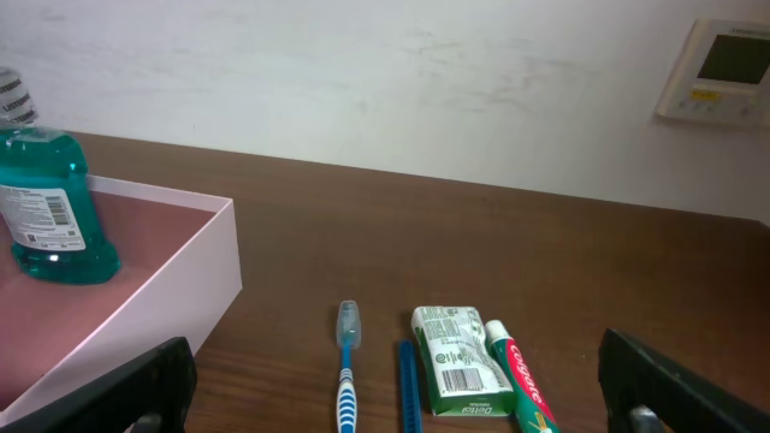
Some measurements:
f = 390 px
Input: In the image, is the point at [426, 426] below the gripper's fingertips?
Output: Yes.
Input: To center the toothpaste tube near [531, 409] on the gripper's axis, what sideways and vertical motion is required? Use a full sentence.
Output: Lining up the fingers on the toothpaste tube near [531, 409] means moving them 98 mm right and 151 mm down.
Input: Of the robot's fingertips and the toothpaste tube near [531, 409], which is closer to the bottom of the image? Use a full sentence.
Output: The toothpaste tube near [531, 409] is nearer the bottom of the image than the robot's fingertips.
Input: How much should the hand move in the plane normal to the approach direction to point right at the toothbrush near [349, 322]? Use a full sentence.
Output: Aligning the claw with the toothbrush near [349, 322] in the tool frame takes 26 mm left and 132 mm down.
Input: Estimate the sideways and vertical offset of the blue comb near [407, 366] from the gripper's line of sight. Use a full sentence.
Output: To face the blue comb near [407, 366] head-on, the hand should translate 18 mm right and 151 mm down.
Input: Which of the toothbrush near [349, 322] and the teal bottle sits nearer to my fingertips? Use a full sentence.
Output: Between the toothbrush near [349, 322] and the teal bottle, the end effector is closest to the toothbrush.
